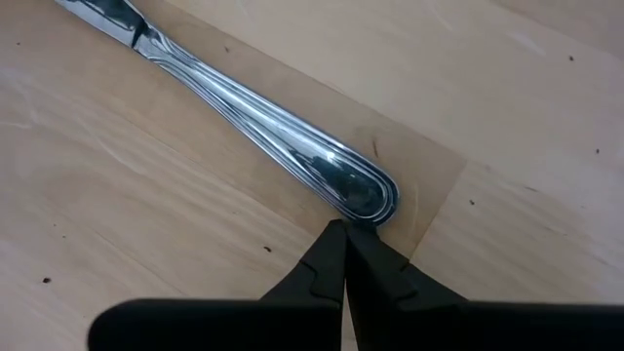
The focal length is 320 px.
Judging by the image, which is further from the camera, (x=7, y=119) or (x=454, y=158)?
(x=7, y=119)

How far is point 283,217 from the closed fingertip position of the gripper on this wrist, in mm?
22

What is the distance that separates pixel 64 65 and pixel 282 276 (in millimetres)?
122

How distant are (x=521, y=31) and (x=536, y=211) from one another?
5.6 centimetres

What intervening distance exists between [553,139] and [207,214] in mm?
118

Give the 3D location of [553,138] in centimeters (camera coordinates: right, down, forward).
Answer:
(7.3, -1.1, 9.5)

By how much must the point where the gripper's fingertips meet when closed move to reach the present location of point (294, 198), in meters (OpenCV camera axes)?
(-0.017, -0.011, 0.001)

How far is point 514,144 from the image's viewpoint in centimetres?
9.7

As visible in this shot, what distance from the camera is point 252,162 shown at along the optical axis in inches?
4.46

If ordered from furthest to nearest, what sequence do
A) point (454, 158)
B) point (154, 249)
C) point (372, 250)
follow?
point (154, 249), point (454, 158), point (372, 250)

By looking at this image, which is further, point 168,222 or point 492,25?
point 168,222

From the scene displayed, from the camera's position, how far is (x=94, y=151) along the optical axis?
125mm

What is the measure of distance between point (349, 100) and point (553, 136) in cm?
6.4

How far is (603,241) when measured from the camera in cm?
9.3

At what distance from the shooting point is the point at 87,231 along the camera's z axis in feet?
0.417

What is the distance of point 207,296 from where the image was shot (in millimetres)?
117

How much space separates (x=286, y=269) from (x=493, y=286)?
6.8 cm

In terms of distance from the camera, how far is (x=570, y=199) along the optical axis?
3.70 inches

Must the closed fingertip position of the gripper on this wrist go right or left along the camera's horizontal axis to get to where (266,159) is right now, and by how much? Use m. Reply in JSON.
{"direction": "left", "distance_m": 0.027}

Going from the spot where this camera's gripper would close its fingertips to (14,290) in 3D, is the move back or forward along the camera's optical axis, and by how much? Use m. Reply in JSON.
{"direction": "forward", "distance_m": 0.026}

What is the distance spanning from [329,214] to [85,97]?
0.109 meters

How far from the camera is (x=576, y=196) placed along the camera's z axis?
94 mm

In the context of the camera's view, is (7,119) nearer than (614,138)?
No

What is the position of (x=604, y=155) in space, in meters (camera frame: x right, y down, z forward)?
(0.087, -0.006, 0.092)

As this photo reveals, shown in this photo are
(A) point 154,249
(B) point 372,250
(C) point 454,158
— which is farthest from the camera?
(A) point 154,249

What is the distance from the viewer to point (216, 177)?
0.116 meters

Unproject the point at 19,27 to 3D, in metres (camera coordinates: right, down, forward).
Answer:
(-0.123, -0.062, 0.130)
